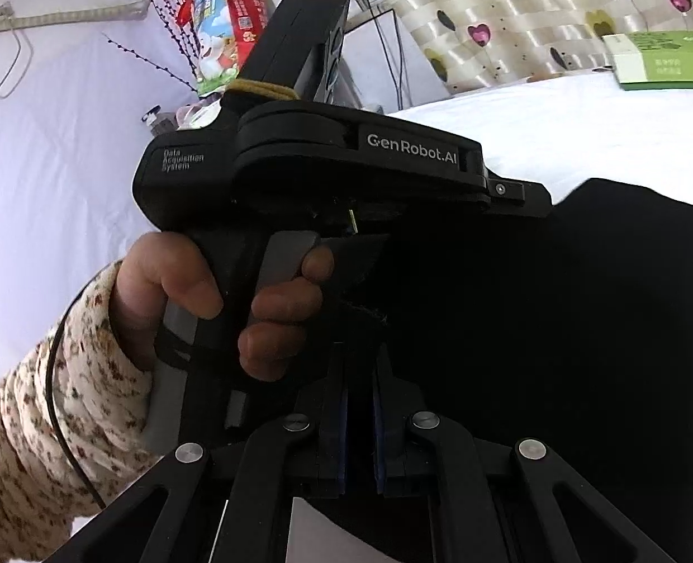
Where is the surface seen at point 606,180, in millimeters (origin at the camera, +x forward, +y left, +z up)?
(170, -169, 63)

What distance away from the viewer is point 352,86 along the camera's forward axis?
2.464 ft

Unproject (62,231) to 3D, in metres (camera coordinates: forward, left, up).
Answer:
(0.850, 0.952, 0.152)

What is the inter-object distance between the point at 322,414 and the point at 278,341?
3.9 centimetres

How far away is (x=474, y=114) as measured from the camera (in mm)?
388

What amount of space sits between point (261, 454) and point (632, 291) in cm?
17.2

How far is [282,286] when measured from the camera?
0.119 metres

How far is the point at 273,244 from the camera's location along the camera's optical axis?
11.8 centimetres

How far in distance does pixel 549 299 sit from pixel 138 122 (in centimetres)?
128.3

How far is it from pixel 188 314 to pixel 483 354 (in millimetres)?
132

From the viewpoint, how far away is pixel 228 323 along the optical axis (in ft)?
0.382

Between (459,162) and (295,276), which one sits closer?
(459,162)

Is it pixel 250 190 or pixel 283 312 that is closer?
pixel 250 190

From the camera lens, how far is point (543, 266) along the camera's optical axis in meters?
0.168

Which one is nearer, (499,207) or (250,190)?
(250,190)

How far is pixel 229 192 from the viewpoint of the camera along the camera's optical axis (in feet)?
0.292

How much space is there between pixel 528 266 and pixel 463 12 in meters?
0.572

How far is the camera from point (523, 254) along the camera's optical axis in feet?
0.589

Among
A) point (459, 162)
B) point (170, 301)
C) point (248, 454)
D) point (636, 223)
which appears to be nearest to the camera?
point (248, 454)

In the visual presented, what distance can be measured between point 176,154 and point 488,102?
44.8 centimetres

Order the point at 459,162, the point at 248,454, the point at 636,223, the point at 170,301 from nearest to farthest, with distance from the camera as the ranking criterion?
the point at 248,454 < the point at 459,162 < the point at 170,301 < the point at 636,223

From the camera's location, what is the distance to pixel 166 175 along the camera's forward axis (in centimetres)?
8.6

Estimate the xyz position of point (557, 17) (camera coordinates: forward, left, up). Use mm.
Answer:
(363, -351, 436)
